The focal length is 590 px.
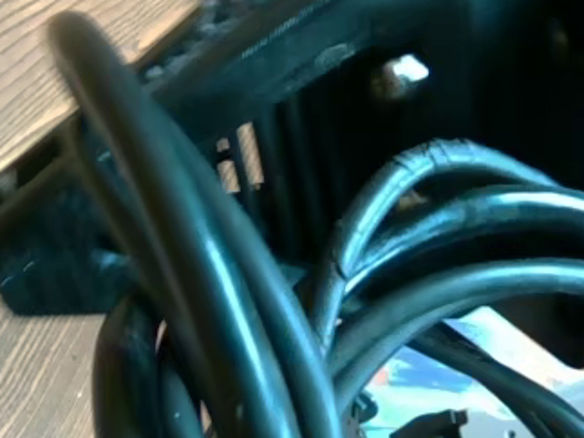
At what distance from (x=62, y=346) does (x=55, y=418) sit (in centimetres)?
4.8

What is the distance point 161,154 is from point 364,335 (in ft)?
0.117

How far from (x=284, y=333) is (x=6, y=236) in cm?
4.3

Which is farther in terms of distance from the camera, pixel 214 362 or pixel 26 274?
pixel 26 274

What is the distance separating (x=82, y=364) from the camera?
1.262ft

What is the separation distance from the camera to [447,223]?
0.079 m

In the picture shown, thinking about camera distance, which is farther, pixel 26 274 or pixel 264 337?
pixel 26 274

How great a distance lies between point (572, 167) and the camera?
8.6 centimetres

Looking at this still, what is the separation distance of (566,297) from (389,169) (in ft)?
0.121

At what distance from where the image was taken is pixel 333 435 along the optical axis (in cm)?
6.1

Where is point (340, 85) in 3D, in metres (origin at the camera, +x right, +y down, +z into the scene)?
(0.007, -0.019, 0.083)

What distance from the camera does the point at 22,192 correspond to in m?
0.080

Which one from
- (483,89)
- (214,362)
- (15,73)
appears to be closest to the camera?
(214,362)

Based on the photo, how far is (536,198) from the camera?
8.0cm

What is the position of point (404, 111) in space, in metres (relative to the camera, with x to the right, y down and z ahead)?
(0.016, -0.015, 0.082)

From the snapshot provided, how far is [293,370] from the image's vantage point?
0.198 ft

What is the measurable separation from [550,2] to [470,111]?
0.058ft

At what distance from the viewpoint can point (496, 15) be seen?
7.6 centimetres

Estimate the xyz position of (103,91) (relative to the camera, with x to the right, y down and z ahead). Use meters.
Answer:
(-0.021, -0.014, 0.066)

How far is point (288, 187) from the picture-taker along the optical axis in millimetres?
90

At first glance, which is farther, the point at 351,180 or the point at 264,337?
the point at 351,180

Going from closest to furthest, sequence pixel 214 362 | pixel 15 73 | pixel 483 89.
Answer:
pixel 214 362 → pixel 483 89 → pixel 15 73

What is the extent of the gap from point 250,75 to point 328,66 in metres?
0.010
